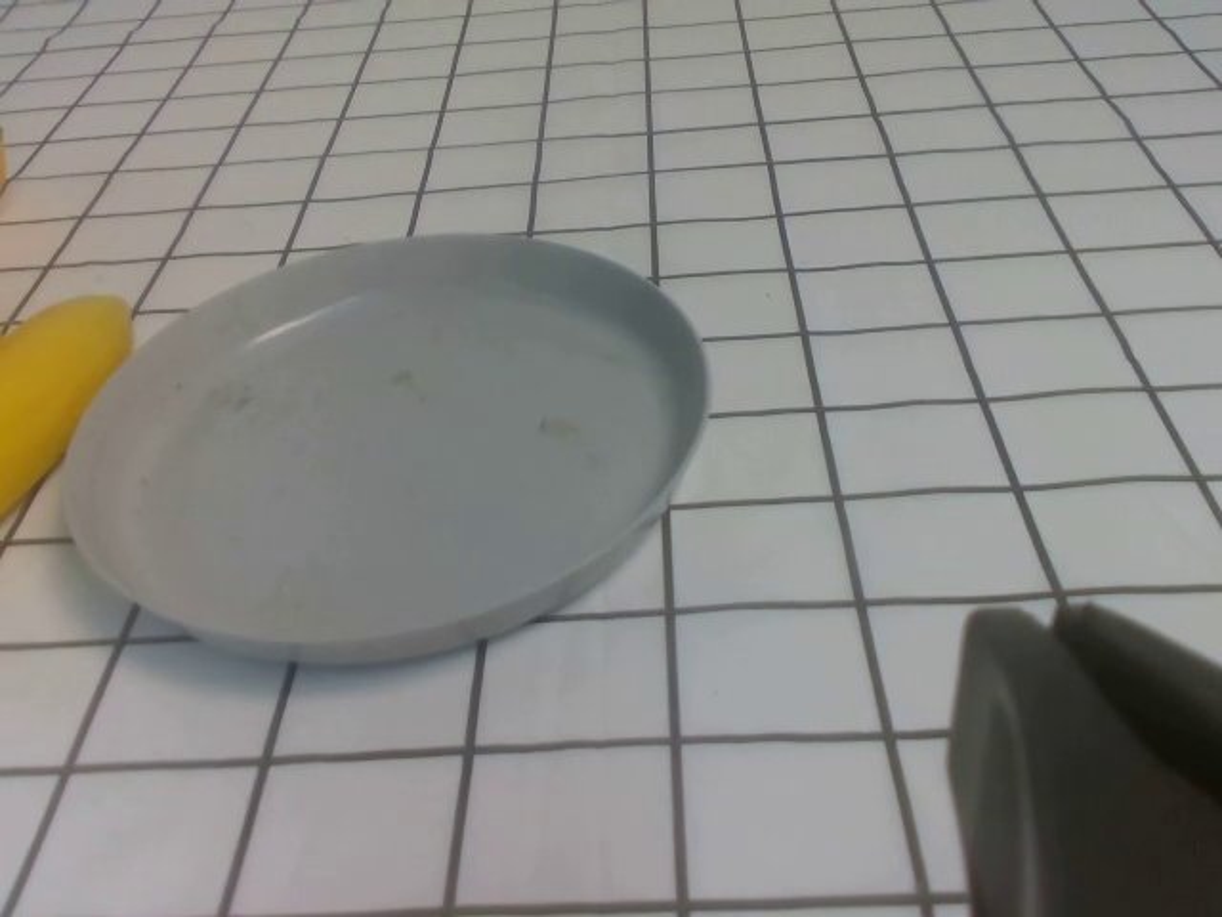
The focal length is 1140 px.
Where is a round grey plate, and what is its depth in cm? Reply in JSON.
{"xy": [384, 449], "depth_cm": 33.5}
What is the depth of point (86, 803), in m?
0.257
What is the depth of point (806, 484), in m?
0.314
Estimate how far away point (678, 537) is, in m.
0.302
